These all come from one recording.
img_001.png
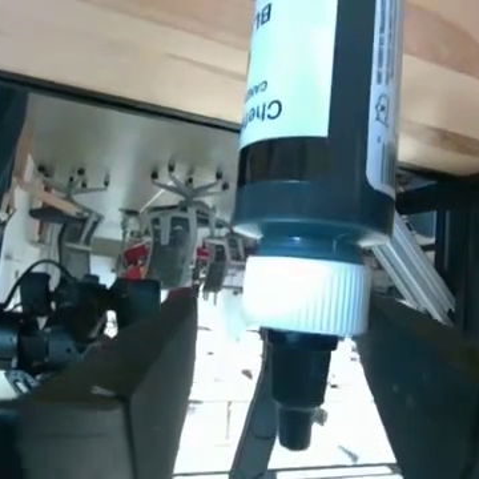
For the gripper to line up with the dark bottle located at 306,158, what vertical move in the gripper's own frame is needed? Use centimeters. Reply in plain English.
About 4.2 cm up.
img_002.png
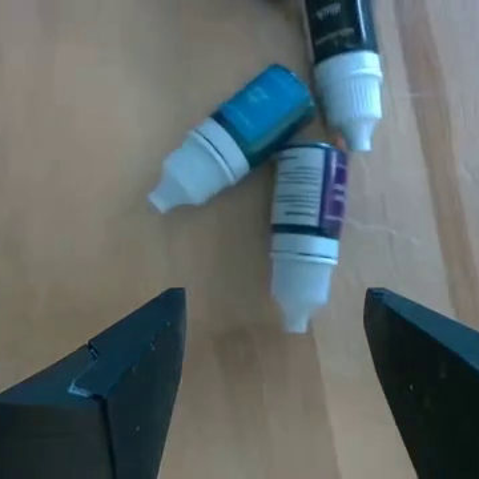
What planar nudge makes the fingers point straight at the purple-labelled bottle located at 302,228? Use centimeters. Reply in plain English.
Adjust 0.4 cm to the right and 2.0 cm up.
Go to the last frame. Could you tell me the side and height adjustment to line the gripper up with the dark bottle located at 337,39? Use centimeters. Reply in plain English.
That's 1.3 cm to the right and 6.5 cm up.
